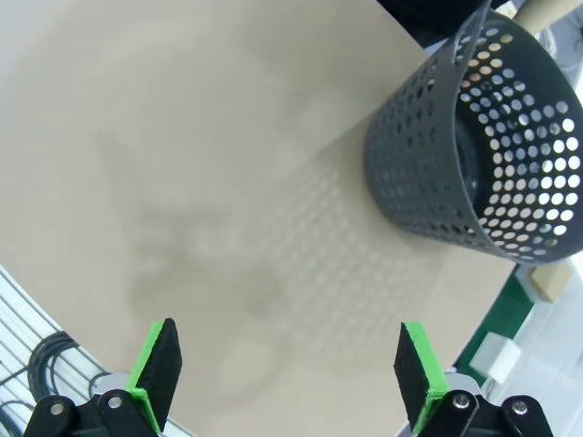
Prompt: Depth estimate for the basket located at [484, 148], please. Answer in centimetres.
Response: 50.5

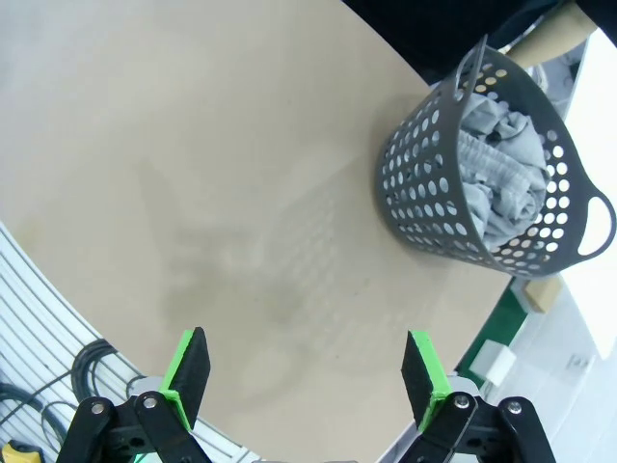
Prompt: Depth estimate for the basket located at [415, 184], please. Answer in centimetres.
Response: 35.8

